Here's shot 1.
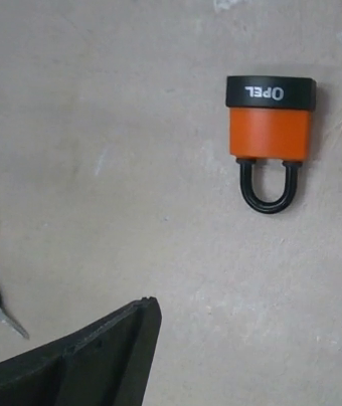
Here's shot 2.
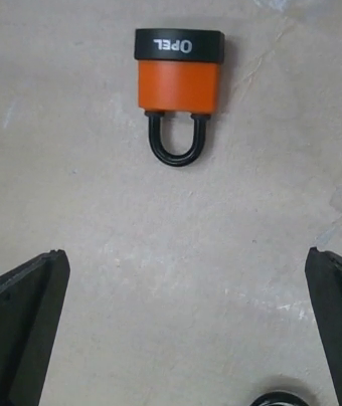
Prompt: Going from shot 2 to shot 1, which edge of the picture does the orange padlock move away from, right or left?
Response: left

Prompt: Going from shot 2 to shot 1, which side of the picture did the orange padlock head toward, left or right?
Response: right

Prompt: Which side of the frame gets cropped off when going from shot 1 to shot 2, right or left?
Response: left

